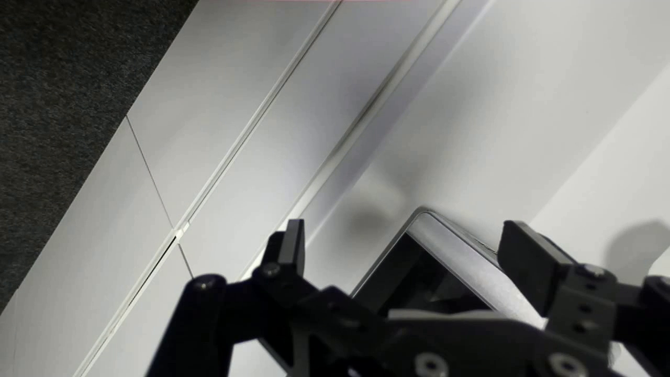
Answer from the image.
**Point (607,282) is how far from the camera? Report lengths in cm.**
about 11.6 centimetres

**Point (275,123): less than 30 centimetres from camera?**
nope

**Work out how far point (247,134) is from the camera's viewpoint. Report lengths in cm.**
about 63.1 centimetres

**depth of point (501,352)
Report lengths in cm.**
about 8.2 centimetres

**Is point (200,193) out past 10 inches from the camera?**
yep

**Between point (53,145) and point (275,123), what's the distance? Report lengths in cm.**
about 112.0 centimetres

